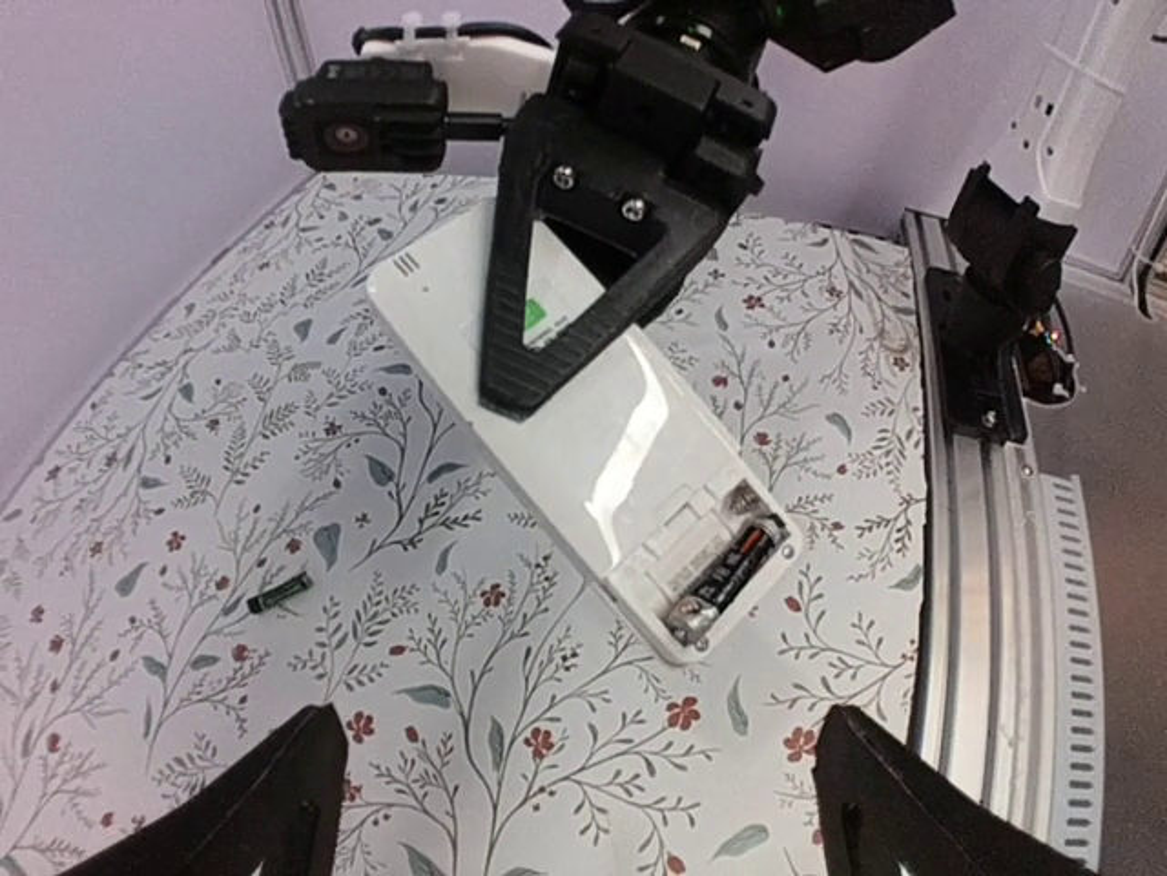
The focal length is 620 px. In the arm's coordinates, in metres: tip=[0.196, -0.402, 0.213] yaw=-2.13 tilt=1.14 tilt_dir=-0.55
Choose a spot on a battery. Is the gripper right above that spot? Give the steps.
Battery: at (722, 583)
Spot straight below the gripper: (596, 830)
Offset right in the picture ≈ 0.036 m
Offset up in the picture ≈ 0.051 m
Picture right, in the arm's axes = (cos(yaw), sin(yaw)) = (cos(-2.13), sin(-2.13)) = (-0.531, -0.848)
Picture up, in the arm's axes = (-sin(yaw), cos(yaw)) = (0.848, -0.531)
Move = offset right · picture right + offset up · picture up = 0.036 · (-0.531, -0.848) + 0.051 · (0.848, -0.531) = (0.024, -0.058) m
Goal = tip + move = (0.196, -0.402) + (0.024, -0.058) = (0.220, -0.460) m
Length of the move = √(0.024² + (-0.058)²) = 0.063 m
Lined up (within 0.02 m)? 0.063 ≥ 0.02, so no
